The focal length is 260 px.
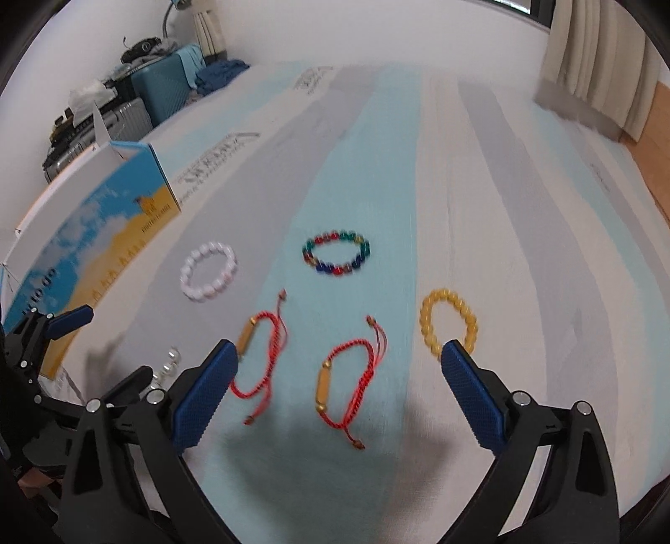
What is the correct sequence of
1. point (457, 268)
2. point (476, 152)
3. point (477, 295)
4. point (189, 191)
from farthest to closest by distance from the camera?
point (476, 152)
point (189, 191)
point (457, 268)
point (477, 295)

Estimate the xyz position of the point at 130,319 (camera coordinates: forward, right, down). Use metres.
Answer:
(0.214, -0.239, 0.054)

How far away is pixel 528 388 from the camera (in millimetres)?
178

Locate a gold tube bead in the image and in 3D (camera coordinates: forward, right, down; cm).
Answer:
[323,386], at (18.9, -1.5, 9.0)

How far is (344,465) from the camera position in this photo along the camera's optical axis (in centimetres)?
15.4

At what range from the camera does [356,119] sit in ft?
1.677

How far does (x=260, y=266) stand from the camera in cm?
25.9

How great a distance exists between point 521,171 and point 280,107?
0.618 metres

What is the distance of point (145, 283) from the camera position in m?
0.243

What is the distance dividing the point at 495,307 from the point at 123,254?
0.448 m

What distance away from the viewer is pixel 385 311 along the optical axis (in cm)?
22.9

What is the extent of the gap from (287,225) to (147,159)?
0.207m

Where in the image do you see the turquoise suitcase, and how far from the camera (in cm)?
(161, 90), 62.5 cm

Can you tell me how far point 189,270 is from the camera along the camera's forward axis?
249 millimetres

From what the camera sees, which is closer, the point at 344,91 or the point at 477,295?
the point at 477,295

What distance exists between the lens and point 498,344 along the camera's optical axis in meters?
0.205

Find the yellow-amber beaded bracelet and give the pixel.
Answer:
[450, 329]

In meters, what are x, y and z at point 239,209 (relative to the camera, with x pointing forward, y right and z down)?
(0.316, -0.136, -0.083)

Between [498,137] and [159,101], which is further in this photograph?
[159,101]

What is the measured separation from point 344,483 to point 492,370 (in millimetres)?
159
